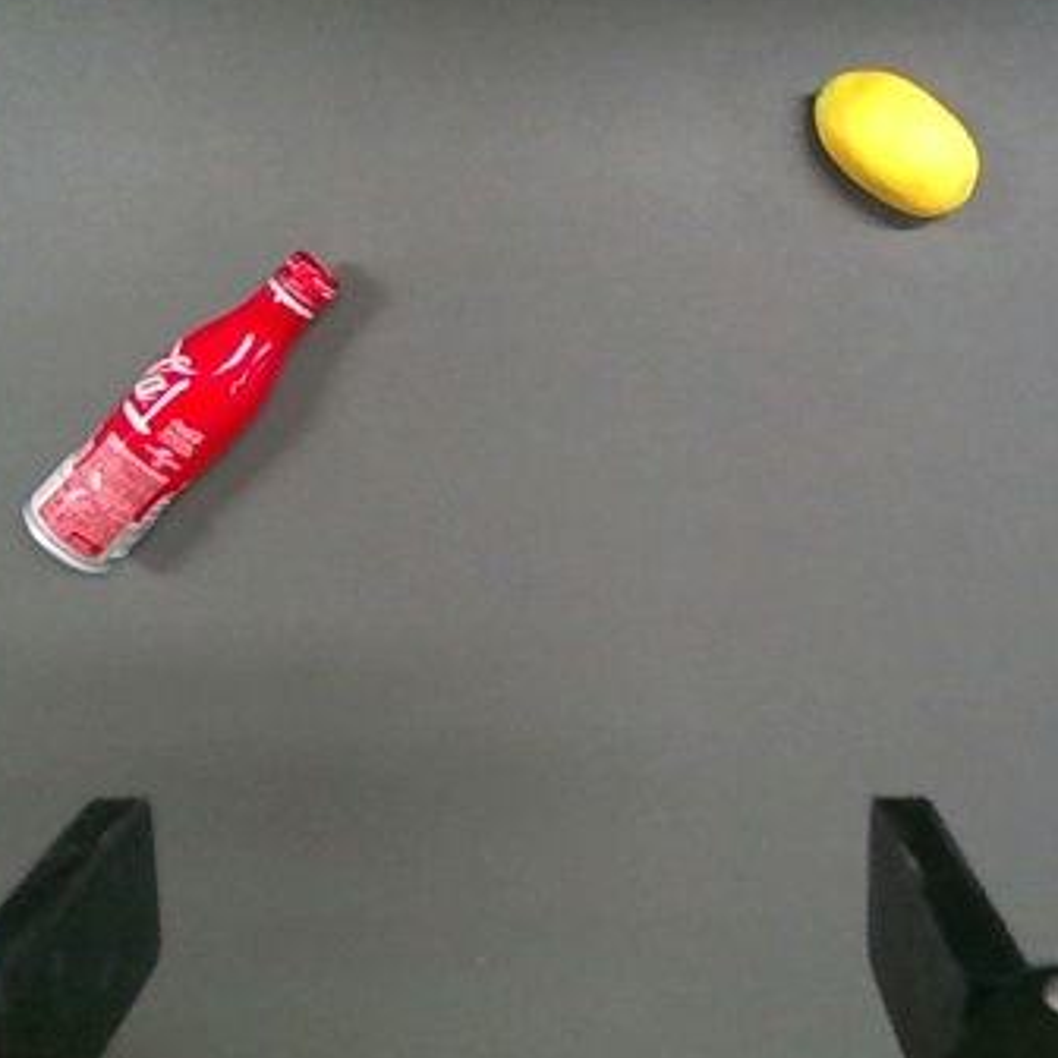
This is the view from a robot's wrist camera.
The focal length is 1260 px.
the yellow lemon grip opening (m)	0.05
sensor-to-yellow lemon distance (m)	0.54
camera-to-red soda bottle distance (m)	0.54
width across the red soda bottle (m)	0.05
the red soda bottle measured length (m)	0.18
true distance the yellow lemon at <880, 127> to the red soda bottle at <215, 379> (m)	0.31
